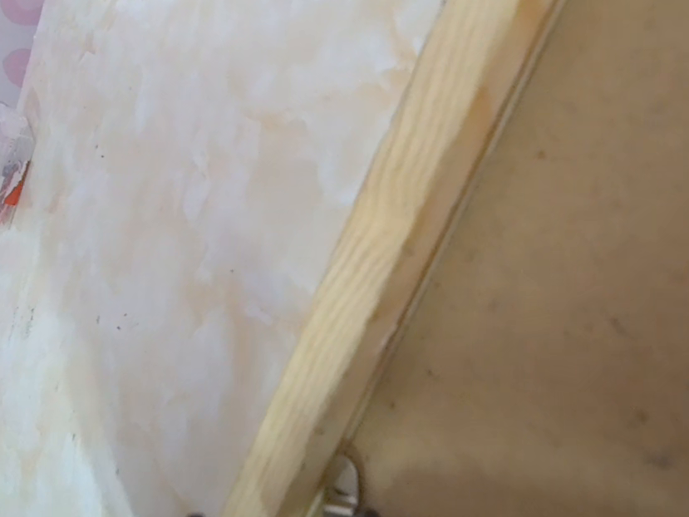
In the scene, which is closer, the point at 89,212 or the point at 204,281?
the point at 204,281

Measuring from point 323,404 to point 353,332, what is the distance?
1.4 centimetres

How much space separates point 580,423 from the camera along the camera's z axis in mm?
81

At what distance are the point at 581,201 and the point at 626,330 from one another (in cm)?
1.8

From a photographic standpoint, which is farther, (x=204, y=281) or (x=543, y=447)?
(x=204, y=281)

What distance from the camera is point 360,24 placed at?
0.134 metres

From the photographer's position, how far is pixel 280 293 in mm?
143

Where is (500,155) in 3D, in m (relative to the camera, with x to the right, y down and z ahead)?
(0.025, -0.016, 0.094)

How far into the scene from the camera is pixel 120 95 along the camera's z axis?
24.0 centimetres

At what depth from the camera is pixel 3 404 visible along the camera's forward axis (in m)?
0.312

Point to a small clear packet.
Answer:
(1,164)

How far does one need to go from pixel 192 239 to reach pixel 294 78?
61 mm

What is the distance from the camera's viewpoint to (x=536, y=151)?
0.090m

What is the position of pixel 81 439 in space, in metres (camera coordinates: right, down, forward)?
(-0.110, 0.070, 0.223)

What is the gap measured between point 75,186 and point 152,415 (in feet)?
0.461

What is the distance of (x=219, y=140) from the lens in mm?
174

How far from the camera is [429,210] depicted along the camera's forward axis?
94 millimetres

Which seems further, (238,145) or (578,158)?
(238,145)
